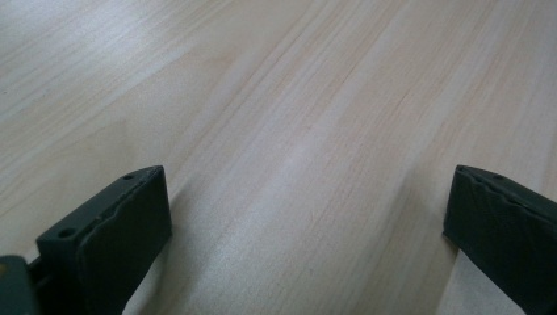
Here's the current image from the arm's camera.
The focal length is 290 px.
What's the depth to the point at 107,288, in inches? 2.4 in.
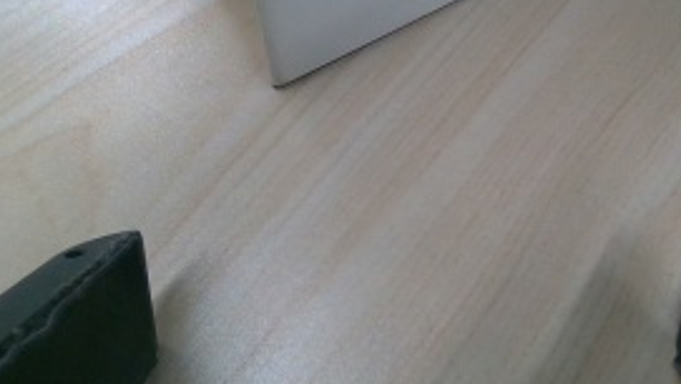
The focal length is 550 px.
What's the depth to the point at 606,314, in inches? 3.9 in.
